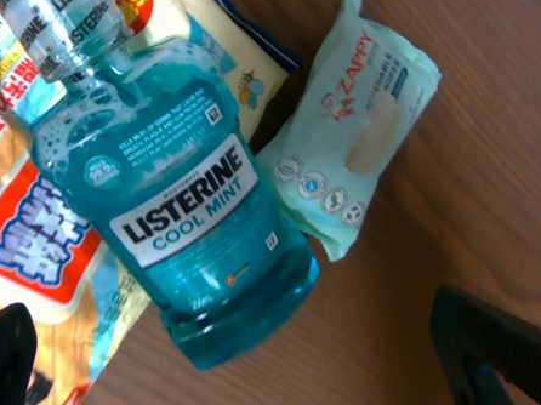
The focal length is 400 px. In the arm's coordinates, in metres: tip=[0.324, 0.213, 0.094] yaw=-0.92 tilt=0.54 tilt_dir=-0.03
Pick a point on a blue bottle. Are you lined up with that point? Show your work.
Blue bottle: at (140, 150)
Spot straight below the gripper: (172, 280)
Gap right in the image ~ -0.014 m
Gap up in the image ~ 0.045 m
Image right, in the arm's axes = (cos(yaw), sin(yaw)) = (cos(-0.92), sin(-0.92)) = (0.606, -0.796)
Image up, in the arm's axes = (-sin(yaw), cos(yaw)) = (0.796, 0.606)
Move = gap right * image right + gap up * image up = -0.014 * (0.606, -0.796) + 0.045 * (0.796, 0.606) = (0.027, 0.038) m
Target = tip + move = (0.324, 0.213) + (0.027, 0.038) = (0.351, 0.251) m
Length of the move = sqrt(0.027**2 + 0.038**2) = 0.047 m
Lined up (within 0.02 m)? 0.047 >= 0.02, so no
